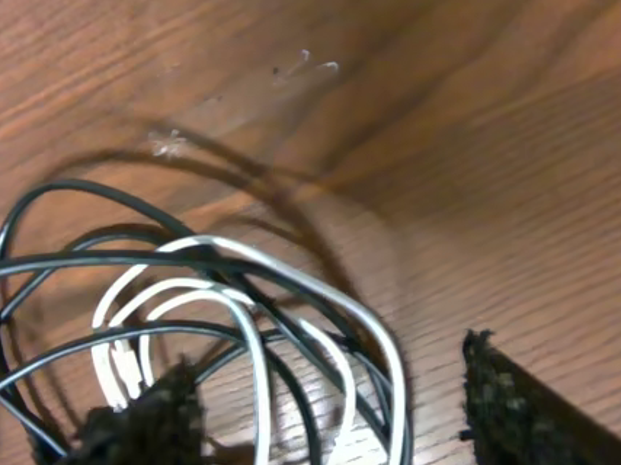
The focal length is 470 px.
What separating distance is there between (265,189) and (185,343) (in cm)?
7.2

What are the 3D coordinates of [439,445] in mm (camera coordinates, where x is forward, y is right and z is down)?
(181, 50, 82)

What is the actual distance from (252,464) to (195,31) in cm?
18.0

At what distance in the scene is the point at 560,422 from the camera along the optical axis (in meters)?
0.066

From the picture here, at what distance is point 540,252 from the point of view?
174 millimetres

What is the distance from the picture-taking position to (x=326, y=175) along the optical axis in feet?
0.611

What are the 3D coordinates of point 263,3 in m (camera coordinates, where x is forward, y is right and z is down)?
(0.189, -0.019, -0.092)

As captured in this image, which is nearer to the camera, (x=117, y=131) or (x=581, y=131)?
(x=581, y=131)

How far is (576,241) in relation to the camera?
0.172 metres

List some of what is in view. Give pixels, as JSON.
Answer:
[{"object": "white cable", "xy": [332, 352]}]

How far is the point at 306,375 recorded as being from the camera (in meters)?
0.190

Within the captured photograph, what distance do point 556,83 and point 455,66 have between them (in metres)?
0.037

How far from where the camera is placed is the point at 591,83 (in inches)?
6.67

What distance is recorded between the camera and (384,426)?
183mm

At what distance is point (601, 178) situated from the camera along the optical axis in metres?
0.170

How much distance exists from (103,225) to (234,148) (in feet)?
0.217
